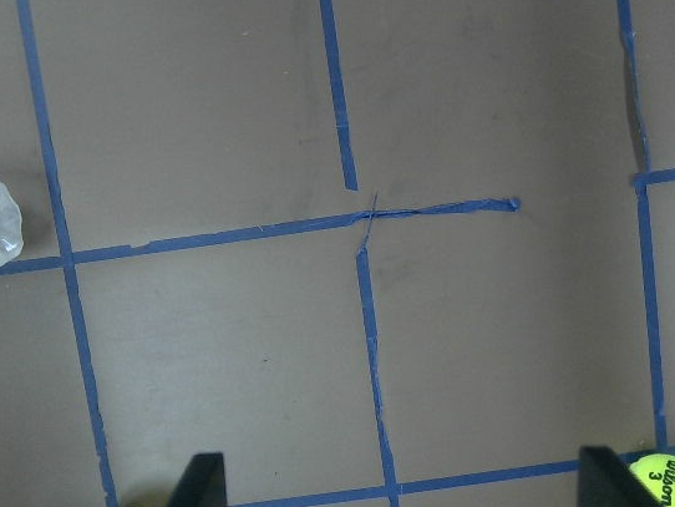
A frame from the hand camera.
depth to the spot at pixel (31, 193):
0.488 metres.
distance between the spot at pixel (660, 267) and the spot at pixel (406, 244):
0.214 metres.
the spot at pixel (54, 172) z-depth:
0.485 metres.
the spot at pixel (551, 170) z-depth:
0.473 metres.
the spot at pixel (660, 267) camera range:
0.478 metres.
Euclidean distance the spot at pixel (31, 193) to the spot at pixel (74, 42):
0.128 metres.
